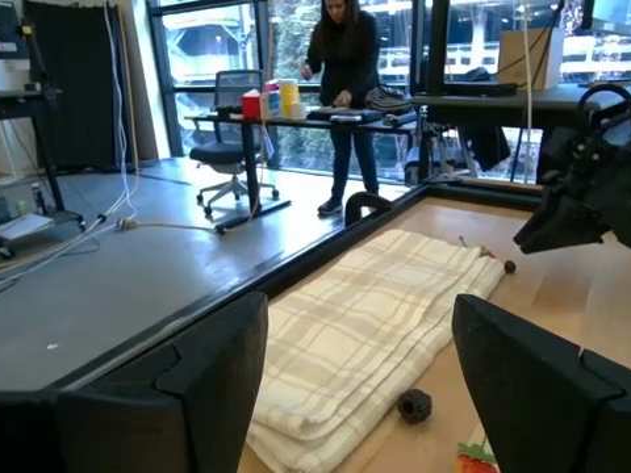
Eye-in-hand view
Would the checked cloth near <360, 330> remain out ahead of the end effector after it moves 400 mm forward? no
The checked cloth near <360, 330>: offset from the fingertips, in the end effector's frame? 19 mm to the right, 135 mm down and 210 mm forward
